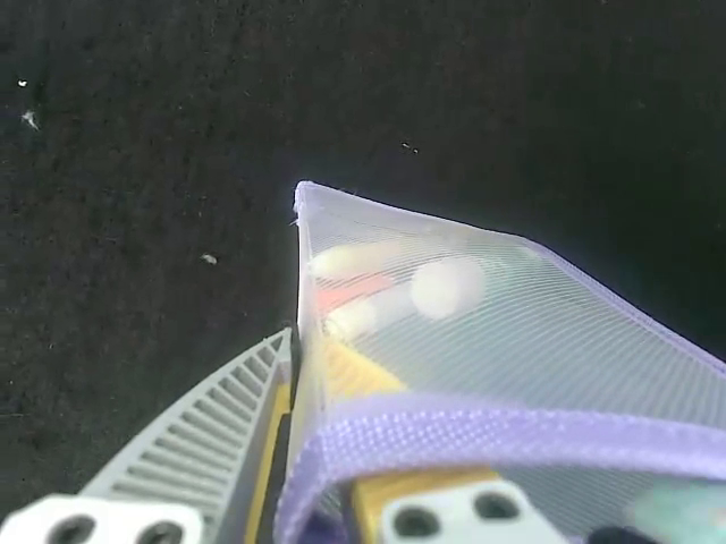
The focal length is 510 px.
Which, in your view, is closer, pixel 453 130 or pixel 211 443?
pixel 211 443

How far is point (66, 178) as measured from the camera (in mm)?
257

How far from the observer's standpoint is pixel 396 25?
261 millimetres

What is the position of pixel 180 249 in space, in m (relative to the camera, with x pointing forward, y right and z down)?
(0.265, -0.087, -0.008)

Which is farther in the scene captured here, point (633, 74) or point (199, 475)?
point (633, 74)

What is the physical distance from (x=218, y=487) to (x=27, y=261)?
0.231 metres

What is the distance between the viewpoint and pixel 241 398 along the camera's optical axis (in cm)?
10.4

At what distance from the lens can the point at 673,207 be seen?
0.286 m

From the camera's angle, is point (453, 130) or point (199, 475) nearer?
point (199, 475)

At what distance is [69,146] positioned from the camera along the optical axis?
0.255 metres

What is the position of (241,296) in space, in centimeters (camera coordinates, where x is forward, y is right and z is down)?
(27.1, -5.8, 1.7)

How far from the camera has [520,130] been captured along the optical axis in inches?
10.76

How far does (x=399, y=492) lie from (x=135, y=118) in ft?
0.780

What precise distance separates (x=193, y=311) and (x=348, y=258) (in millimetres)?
99

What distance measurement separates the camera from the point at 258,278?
0.270 m

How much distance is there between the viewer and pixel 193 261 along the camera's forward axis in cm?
26.7

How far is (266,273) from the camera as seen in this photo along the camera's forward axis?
0.887 ft

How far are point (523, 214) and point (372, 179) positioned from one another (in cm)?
8.4

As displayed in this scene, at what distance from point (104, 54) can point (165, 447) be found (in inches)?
8.96

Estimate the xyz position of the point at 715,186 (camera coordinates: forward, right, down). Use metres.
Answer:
(0.286, 0.202, -0.043)

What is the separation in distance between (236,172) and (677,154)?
23.7cm
